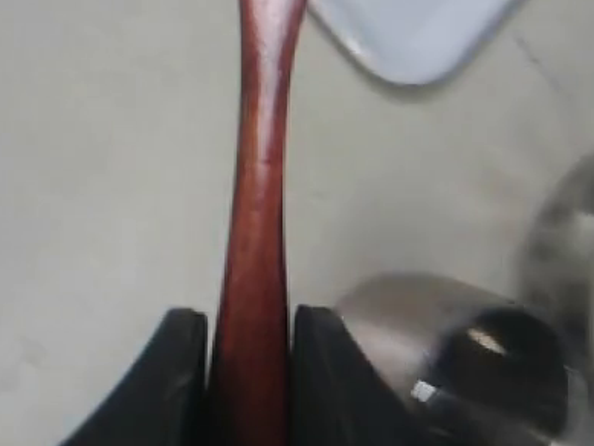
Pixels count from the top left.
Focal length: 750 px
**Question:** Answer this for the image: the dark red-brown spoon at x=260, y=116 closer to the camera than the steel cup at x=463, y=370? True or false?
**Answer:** True.

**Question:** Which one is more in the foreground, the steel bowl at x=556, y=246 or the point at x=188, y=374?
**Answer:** point at x=188, y=374

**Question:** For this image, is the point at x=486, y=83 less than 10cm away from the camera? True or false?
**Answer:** False.

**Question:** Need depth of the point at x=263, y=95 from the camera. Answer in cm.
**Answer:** 11.1

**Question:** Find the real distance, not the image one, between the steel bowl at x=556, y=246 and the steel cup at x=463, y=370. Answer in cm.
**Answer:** 9.6

